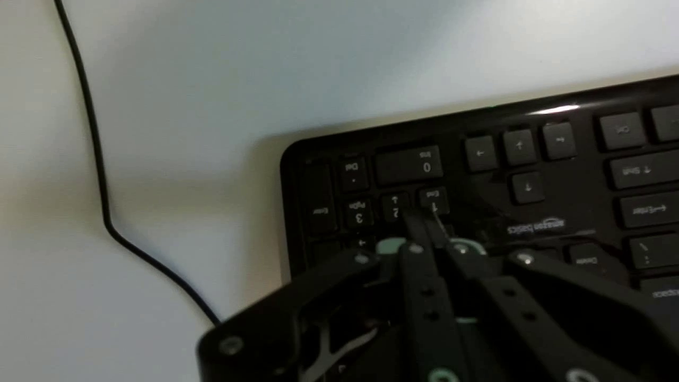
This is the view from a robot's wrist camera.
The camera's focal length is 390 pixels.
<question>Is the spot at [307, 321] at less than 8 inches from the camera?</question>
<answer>Yes</answer>
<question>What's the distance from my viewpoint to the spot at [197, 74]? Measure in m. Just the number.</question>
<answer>0.230</answer>
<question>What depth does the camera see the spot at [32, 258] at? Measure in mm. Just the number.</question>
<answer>236</answer>
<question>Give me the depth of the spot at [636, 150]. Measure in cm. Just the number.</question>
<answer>18.8</answer>
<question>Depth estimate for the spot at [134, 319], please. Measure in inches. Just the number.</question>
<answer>9.0</answer>
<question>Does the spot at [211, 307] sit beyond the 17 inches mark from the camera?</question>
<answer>No</answer>
